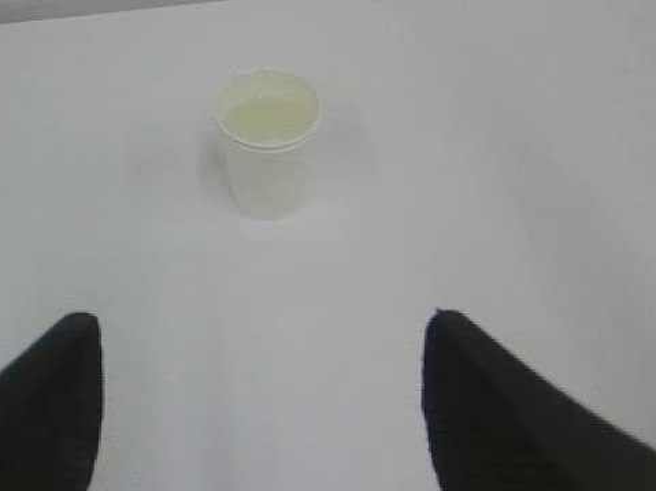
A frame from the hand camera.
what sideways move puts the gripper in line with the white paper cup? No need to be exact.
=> right by 6 mm
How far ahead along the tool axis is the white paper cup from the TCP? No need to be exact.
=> about 291 mm
